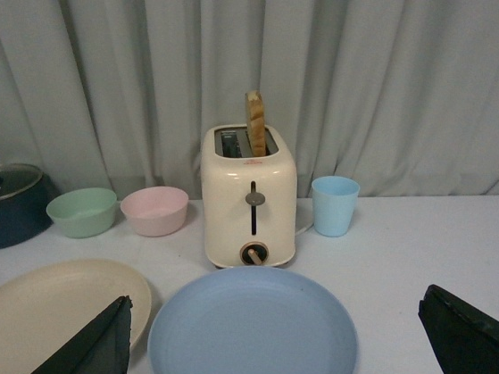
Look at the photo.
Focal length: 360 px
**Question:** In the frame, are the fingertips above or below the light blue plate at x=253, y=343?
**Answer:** Above.

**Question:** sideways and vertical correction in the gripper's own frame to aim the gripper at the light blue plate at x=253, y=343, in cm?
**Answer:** 1.4 right and 25.7 down

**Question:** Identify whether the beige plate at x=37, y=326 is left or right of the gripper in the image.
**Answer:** left

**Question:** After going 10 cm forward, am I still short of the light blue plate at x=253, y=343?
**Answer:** Yes.

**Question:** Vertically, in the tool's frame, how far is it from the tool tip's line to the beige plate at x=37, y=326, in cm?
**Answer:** 26.1 down

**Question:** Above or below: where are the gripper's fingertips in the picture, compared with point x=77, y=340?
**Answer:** Above.

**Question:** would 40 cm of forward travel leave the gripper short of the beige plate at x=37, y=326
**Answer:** No.

